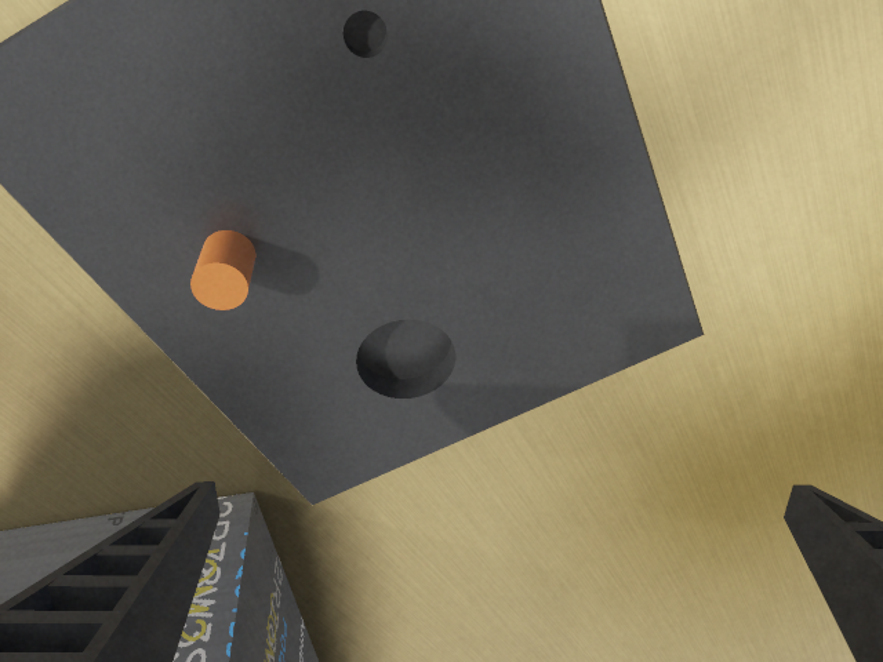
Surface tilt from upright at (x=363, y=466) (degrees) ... 90°
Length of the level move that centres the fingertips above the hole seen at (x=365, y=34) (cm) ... 5.7 centimeters
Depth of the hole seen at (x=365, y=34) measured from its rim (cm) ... 0.4 centimeters
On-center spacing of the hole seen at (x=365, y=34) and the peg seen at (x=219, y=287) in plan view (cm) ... 4.5 centimeters
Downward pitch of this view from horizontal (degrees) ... 54°
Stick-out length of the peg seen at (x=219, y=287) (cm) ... 1.2 centimeters
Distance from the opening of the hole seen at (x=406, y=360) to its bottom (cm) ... 0.7 centimeters
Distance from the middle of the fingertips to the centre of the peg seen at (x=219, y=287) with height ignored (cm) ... 4.6 centimeters
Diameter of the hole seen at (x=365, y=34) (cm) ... 0.7 centimeters
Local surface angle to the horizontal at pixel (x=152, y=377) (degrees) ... 0°
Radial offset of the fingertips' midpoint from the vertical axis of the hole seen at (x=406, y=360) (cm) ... 1.4 centimeters
